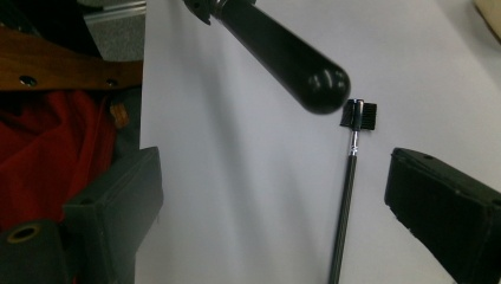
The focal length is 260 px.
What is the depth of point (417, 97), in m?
0.206
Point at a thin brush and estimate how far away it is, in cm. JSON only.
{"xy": [359, 110], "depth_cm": 19.9}
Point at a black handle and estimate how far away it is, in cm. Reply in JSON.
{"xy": [313, 79], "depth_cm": 8.1}
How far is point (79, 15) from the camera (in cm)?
36.7
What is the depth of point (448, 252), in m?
0.069
